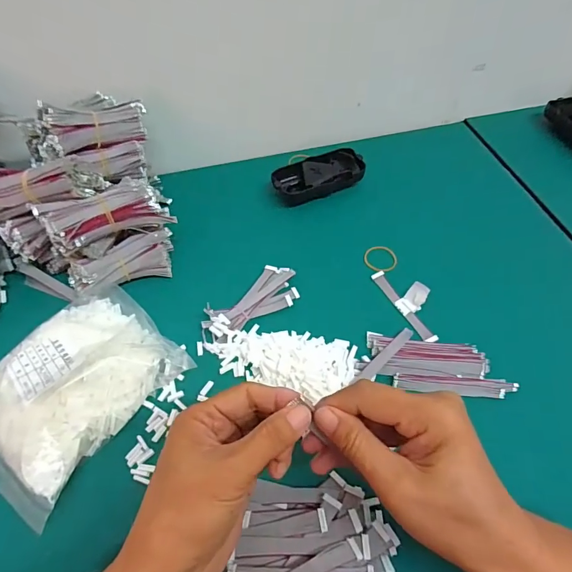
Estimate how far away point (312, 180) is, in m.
0.472
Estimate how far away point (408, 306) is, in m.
0.372
